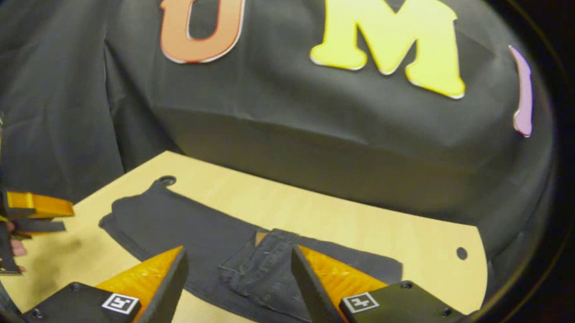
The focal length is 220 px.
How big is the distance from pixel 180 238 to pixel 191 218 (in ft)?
0.198

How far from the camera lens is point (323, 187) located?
1.747ft

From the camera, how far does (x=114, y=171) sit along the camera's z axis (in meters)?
0.579

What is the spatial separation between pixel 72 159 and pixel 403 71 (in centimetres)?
113.6

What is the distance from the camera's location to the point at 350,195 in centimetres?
51.9

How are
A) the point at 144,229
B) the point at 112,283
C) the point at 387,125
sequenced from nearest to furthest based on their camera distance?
the point at 112,283
the point at 144,229
the point at 387,125

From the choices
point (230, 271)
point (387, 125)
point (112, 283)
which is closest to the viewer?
point (112, 283)

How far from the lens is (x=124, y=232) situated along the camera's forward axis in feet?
0.912

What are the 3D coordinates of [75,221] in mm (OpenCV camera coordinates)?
(-437, 151, 254)

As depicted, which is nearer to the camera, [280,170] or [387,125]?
[387,125]

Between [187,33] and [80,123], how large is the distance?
54.4 cm

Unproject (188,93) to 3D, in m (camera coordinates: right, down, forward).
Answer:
(-0.252, -0.211, 0.486)

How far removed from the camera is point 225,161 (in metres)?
0.586

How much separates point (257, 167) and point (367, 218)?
326 mm

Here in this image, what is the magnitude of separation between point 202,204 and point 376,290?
400 millimetres

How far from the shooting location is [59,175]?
19.42 inches

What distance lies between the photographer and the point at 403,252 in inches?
14.73

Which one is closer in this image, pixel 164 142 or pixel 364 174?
pixel 364 174

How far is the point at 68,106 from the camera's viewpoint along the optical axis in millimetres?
428

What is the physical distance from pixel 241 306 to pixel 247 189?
337 mm

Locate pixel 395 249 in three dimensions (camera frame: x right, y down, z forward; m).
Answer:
(0.250, 0.210, 0.383)

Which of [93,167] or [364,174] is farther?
[93,167]

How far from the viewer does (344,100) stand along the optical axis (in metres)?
0.412
